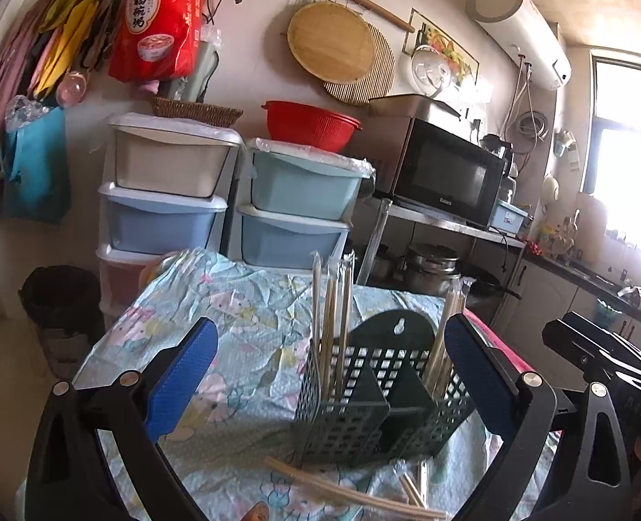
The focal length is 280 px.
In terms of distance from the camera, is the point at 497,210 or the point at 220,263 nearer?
the point at 220,263

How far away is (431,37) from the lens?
988mm

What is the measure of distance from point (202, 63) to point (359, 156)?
2.156ft

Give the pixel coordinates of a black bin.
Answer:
(61, 297)

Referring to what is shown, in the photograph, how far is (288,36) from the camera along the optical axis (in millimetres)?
746

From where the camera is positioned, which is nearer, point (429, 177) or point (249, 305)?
point (249, 305)

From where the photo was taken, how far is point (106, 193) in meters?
0.499

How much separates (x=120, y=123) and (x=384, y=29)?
1109mm

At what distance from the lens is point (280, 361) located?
0.377 m

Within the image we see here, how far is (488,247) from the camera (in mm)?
1564

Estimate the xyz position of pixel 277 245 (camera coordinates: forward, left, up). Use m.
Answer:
(0.745, 0.115, 0.039)

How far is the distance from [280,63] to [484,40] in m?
1.367

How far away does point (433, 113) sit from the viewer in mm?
756

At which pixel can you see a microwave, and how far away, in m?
(445, 174), 0.798 m

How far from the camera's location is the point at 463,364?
0.090 m

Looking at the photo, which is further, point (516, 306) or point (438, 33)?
point (516, 306)

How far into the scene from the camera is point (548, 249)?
1482mm

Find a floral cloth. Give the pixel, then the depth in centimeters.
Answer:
(236,319), 44.6 centimeters

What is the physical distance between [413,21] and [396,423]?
151.8cm

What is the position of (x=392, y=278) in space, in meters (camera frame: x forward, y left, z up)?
(1.197, -0.314, -0.081)

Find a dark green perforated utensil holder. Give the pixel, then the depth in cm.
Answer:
(382, 405), 20.5 cm
